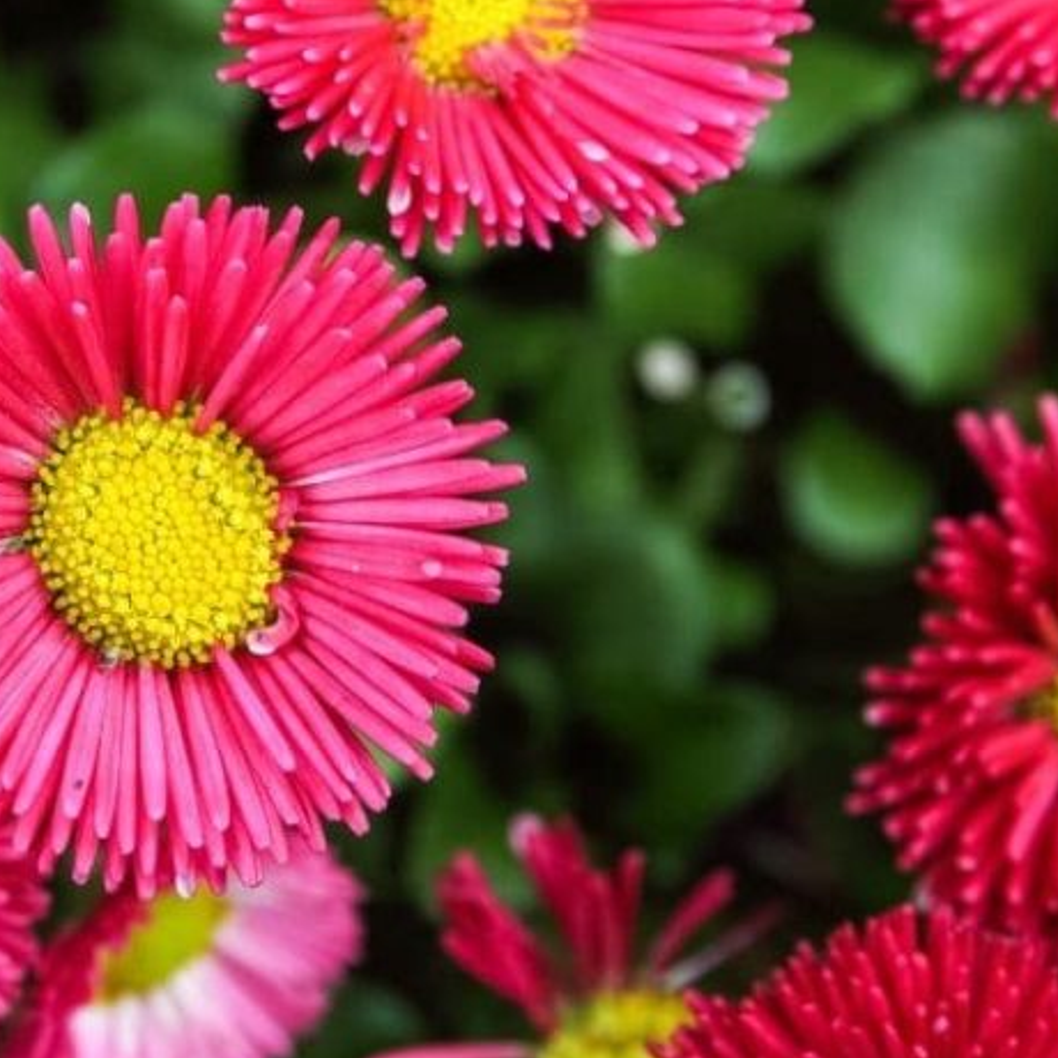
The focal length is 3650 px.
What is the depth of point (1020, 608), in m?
0.210
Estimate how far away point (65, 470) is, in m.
0.191
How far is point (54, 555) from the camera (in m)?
0.191
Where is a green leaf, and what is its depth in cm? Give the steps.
Location: (944, 249)
Edge pixels: (900, 385), (992, 116)
Size in the image = √((992 − 900)² + (385 − 116)²) = 284 px
Physical size ≈ 2.0 cm
Distance from the camera = focal length × physical size / size in the image = 3650 × 2.0 / 284 = 25.7 cm
